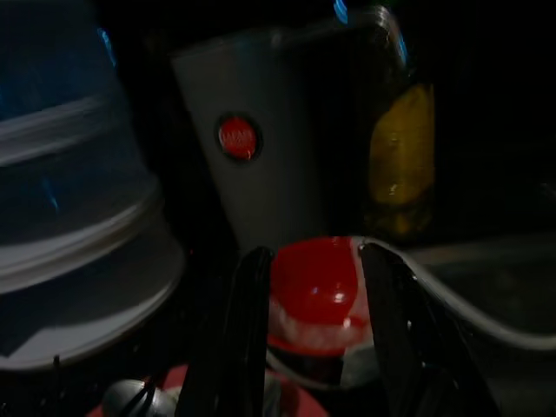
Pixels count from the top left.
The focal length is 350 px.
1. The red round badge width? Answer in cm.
3.9
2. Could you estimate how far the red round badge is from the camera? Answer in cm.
33.0
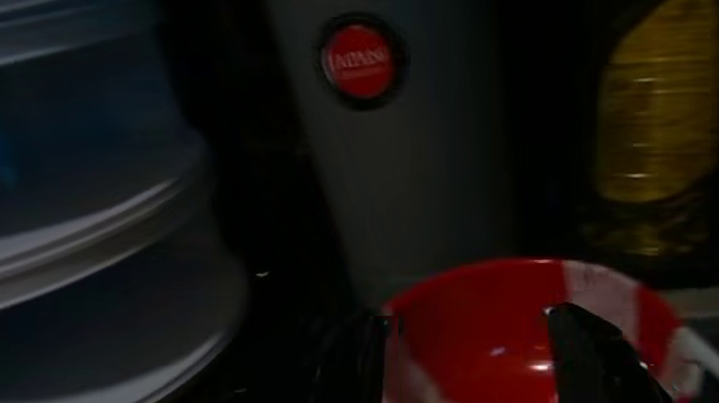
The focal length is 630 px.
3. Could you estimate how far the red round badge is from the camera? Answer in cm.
31.0
